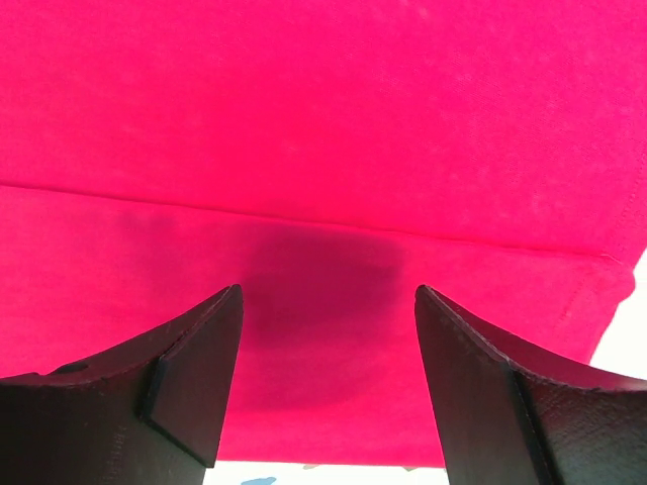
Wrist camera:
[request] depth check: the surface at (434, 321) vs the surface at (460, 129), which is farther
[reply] the surface at (460, 129)
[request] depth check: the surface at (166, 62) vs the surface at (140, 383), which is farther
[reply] the surface at (166, 62)
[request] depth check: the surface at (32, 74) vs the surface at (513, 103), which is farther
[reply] the surface at (513, 103)
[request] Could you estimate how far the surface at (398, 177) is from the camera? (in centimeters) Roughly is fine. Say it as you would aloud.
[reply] fifteen centimetres
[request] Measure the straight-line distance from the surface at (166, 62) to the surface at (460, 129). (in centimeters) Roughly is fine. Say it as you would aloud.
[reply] ten centimetres
